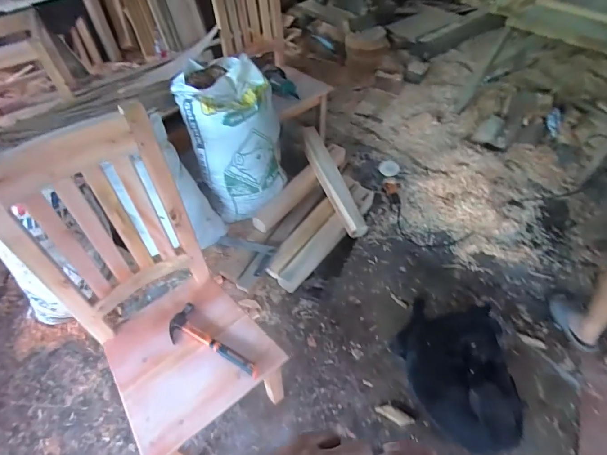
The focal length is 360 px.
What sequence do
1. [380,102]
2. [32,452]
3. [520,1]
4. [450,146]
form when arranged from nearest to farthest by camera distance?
[32,452], [520,1], [450,146], [380,102]

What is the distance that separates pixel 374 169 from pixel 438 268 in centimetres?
79.2

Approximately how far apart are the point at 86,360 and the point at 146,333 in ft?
1.923

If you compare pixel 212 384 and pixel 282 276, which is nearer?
pixel 212 384

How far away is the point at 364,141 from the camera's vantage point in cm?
232.3

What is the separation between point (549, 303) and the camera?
160.6 centimetres

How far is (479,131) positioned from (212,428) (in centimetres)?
223.0

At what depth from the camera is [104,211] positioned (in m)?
0.872

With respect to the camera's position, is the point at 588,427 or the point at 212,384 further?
the point at 588,427

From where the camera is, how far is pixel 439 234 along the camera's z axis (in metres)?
1.859

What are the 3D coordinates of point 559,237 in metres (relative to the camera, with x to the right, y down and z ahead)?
(1.251, 0.048, 1.838)

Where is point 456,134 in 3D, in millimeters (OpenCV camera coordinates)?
(990, -606, 2395)

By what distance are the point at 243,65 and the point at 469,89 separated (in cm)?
167.8

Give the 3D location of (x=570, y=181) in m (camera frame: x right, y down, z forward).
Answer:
(1.489, -0.256, 2.099)

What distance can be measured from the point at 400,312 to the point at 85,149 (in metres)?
1.346

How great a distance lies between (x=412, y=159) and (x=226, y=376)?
173.1 cm

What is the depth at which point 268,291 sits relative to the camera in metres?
1.666

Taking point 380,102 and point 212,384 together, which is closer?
point 212,384

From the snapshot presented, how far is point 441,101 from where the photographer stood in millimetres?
2481

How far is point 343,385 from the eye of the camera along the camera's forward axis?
4.649ft

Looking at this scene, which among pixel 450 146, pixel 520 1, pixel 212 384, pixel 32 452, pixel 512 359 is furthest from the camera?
pixel 450 146

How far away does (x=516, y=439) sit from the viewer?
4.101ft

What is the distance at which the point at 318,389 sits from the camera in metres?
1.405
